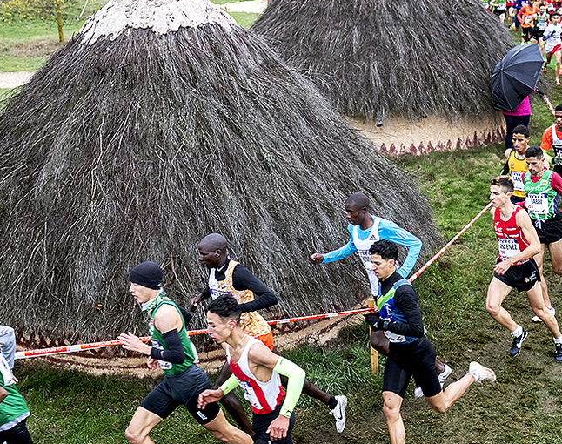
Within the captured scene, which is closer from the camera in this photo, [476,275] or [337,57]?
[476,275]

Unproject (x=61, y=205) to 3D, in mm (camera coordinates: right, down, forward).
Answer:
(-2218, -174, 7510)

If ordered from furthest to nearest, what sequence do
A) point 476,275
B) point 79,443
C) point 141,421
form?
point 476,275
point 79,443
point 141,421

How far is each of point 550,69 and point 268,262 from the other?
1623 centimetres

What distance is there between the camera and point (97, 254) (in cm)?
723

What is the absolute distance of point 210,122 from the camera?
774cm

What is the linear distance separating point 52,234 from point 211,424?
2.76m

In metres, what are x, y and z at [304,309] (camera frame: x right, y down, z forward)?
(0.24, 0.90, 7.53)

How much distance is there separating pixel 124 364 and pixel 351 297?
246 cm

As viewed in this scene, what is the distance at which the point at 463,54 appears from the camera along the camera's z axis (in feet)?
45.3

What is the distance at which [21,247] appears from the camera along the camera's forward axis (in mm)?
7488

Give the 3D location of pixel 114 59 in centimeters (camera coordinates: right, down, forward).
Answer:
(-180, -175, 795)

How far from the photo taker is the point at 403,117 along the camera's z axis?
530 inches

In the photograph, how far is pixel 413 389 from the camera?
7.44 metres

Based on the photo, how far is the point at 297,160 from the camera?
26.0ft

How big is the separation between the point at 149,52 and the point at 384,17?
6.69 metres

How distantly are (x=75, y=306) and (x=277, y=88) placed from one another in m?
3.26

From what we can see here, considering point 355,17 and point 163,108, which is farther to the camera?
point 355,17

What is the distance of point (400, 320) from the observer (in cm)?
572

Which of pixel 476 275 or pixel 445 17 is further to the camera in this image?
pixel 445 17

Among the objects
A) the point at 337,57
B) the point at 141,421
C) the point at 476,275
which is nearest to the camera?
the point at 141,421

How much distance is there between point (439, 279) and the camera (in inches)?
377

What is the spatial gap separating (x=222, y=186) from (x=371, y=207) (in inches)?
71.7
